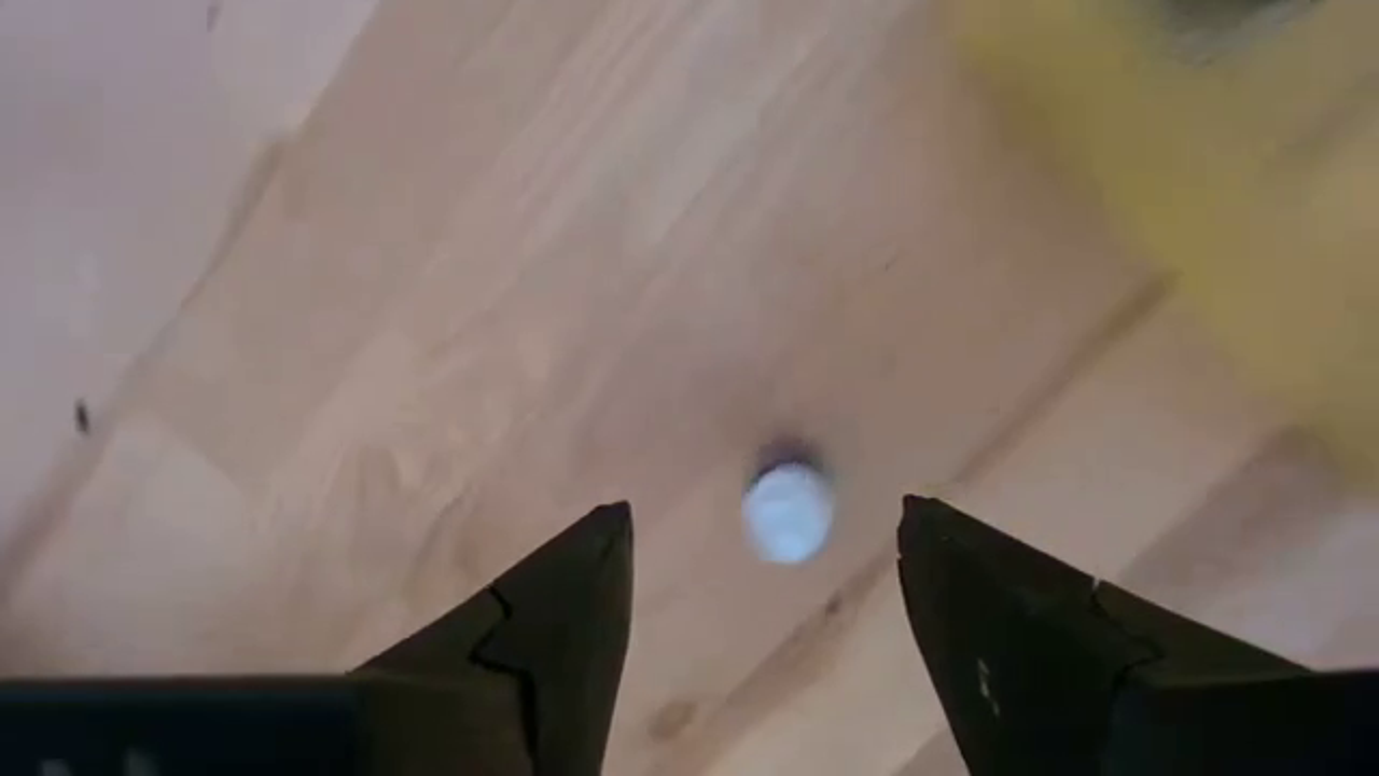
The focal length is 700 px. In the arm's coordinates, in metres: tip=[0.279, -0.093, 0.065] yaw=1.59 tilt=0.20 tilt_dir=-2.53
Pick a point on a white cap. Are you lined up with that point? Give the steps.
White cap: pixel (787, 514)
Where the gripper would land: (766, 414)
Gap right in the image ≈ 0.005 m
Gap up in the image ≈ -0.013 m
Image right, in the arm's axes = (cos(yaw), sin(yaw)) = (cos(1.59), sin(1.59)) = (-0.019, 1.000)
Image up, in the arm's axes = (-sin(yaw), cos(yaw)) = (-1.000, -0.019)
Move = gap right × image right + gap up × image up = 0.005 × (-0.019, 1.000) + (-0.013) × (-1.000, -0.019) = (0.013, 0.005) m
Target = tip + move = (0.279, -0.093) + (0.013, 0.005) = (0.292, -0.088) m
Length of the move = √(0.013² + 0.005²) = 0.014 m
Lined up (within 0.02 m)? 0.014 < 0.02, so yes
